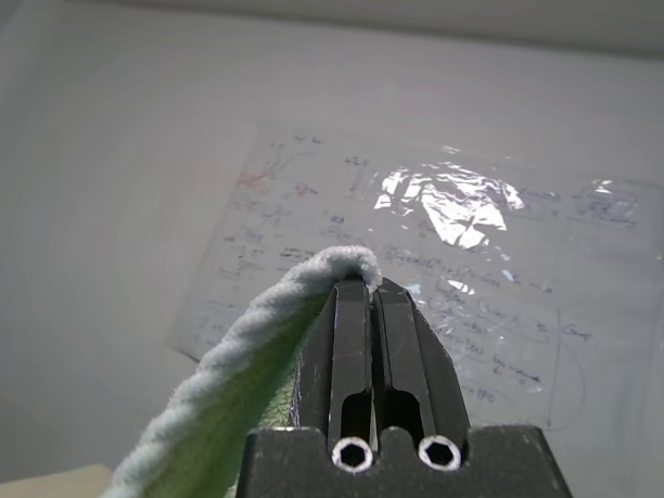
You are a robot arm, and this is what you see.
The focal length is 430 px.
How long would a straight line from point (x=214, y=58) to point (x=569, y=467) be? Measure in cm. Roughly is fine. 184 centimetres
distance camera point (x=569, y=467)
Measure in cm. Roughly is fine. 105 centimetres
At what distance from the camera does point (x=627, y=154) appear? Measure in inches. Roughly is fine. 50 inches
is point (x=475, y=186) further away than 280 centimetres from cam no
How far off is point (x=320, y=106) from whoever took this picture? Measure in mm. 1563 millimetres
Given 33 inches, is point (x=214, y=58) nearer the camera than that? no
